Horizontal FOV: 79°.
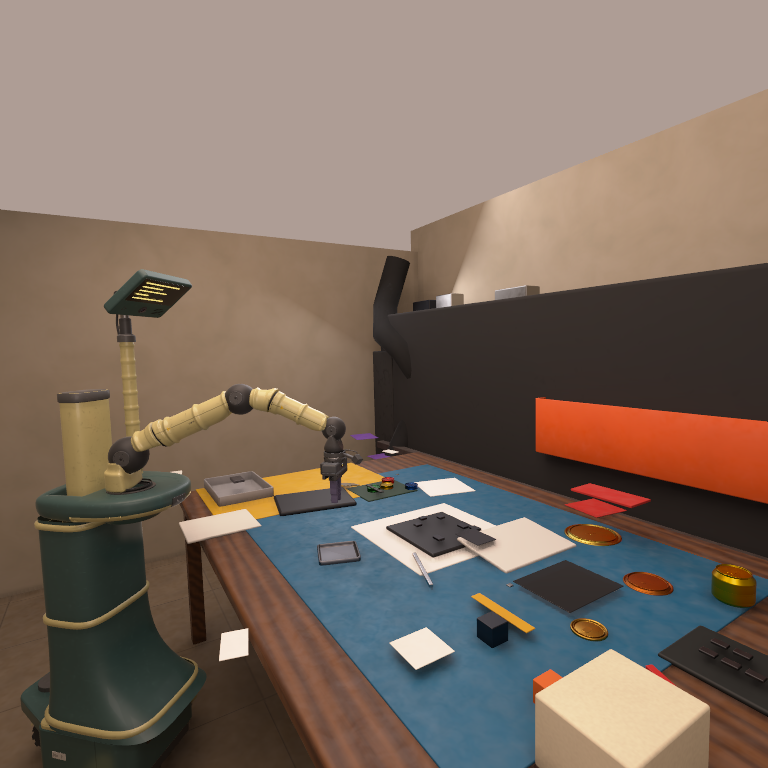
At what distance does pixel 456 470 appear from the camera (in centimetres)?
244.8

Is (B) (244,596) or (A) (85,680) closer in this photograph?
(B) (244,596)

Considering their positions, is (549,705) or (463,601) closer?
(549,705)

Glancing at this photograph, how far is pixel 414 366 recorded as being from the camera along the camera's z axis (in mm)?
3160

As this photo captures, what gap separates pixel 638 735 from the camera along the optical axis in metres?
0.638

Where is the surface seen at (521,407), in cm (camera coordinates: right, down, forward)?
(70.6, 12.1, 237.1)

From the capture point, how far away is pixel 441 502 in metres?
1.942

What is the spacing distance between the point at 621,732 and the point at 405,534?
972mm

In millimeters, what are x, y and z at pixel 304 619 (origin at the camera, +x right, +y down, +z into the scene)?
(-196, 580, 1138)

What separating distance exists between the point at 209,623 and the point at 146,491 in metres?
1.296

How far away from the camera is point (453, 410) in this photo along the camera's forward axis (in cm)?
283.6

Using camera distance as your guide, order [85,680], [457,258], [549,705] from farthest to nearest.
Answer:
[457,258] → [85,680] → [549,705]

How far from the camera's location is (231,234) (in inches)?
126.43

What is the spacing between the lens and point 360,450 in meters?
3.843

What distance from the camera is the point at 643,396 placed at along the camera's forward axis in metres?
1.830

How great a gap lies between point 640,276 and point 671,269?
153 mm

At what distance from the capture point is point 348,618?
3.704ft

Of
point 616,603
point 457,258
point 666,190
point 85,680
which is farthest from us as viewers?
point 457,258

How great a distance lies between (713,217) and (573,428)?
116.1 centimetres

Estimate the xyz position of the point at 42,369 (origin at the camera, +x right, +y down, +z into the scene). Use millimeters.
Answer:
(-1997, -85, 2701)

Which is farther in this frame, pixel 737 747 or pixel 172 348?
pixel 172 348

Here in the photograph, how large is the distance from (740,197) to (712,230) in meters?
0.157

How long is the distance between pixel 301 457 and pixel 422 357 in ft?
4.155
